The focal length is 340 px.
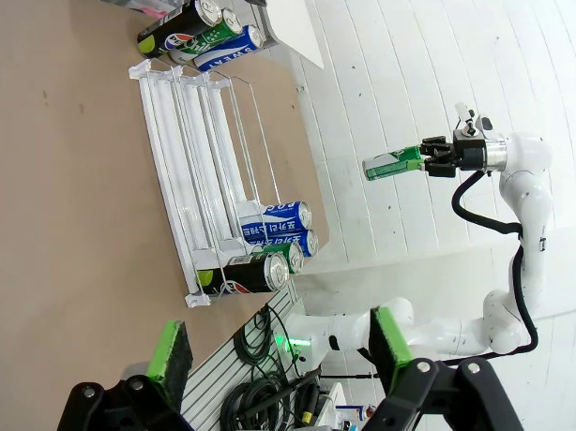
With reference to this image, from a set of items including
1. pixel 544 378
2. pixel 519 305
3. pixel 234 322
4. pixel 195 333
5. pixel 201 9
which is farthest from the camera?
pixel 544 378

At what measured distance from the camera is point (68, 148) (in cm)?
34.5

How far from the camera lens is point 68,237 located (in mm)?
334

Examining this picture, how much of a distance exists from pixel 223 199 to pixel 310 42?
44.00 inches

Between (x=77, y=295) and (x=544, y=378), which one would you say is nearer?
(x=77, y=295)

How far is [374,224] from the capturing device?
2.034 m

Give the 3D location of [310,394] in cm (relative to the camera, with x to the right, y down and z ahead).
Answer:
(8.0, 62.7, 107.6)

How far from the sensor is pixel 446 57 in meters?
1.698

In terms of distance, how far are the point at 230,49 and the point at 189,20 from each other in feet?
0.488

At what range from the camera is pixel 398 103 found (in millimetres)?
1856

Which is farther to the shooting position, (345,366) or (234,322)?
(345,366)

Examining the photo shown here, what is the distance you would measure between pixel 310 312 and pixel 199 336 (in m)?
1.892

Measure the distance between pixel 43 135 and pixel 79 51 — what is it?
5.39 inches

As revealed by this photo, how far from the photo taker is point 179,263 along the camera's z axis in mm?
495

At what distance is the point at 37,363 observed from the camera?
0.264 metres

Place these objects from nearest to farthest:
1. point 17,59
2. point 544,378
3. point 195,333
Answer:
point 17,59, point 195,333, point 544,378

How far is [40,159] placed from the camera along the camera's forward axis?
309 mm

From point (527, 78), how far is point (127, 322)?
7.257 ft

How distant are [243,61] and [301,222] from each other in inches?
17.80

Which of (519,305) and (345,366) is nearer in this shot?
(519,305)

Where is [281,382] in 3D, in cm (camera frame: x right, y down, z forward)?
(-1.9, 51.4, 96.1)

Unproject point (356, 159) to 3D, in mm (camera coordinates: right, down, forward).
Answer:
(411, -338, 2015)

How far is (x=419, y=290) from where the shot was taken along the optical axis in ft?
6.497
